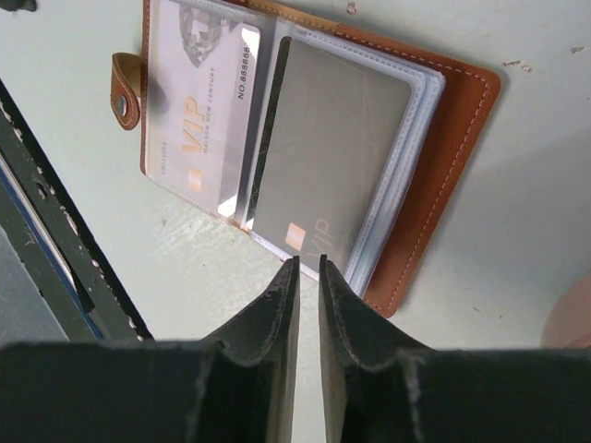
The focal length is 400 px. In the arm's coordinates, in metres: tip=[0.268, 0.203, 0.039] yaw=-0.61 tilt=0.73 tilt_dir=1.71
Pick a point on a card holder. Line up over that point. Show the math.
Card holder: at (411, 196)
Spot straight below the gripper: (332, 248)
Gap right in the image: about 0.028 m
Gap up in the image: about 0.024 m
Image right, in the arm's axes = (cos(yaw), sin(yaw)) = (cos(-0.61), sin(-0.61)) = (0.820, -0.573)
Image up, in the arm's axes = (-sin(yaw), cos(yaw)) = (0.573, 0.820)
Move = gap right * image right + gap up * image up = 0.028 * (0.820, -0.573) + 0.024 * (0.573, 0.820) = (0.037, 0.004) m
New position = tip + move = (0.268, 0.203) + (0.037, 0.004) = (0.305, 0.207) m
Length of the move = sqrt(0.037^2 + 0.004^2) = 0.037 m
Already lined up (within 0.02 m)? 0.037 >= 0.02, so no
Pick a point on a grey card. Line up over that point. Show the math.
Grey card: at (337, 101)
Spot straight below the gripper: (332, 248)
Gap right in the image: about 0.001 m
Gap up in the image: about 0.058 m
Image right, in the arm's axes = (cos(yaw), sin(yaw)) = (cos(-0.61), sin(-0.61)) = (0.820, -0.573)
Image up, in the arm's axes = (-sin(yaw), cos(yaw)) = (0.573, 0.820)
Move = gap right * image right + gap up * image up = 0.001 * (0.820, -0.573) + 0.058 * (0.573, 0.820) = (0.034, 0.047) m
New position = tip + move = (0.268, 0.203) + (0.034, 0.047) = (0.302, 0.250) m
Length of the move = sqrt(0.034^2 + 0.047^2) = 0.058 m
Already lined up (within 0.02 m)? 0.058 >= 0.02, so no
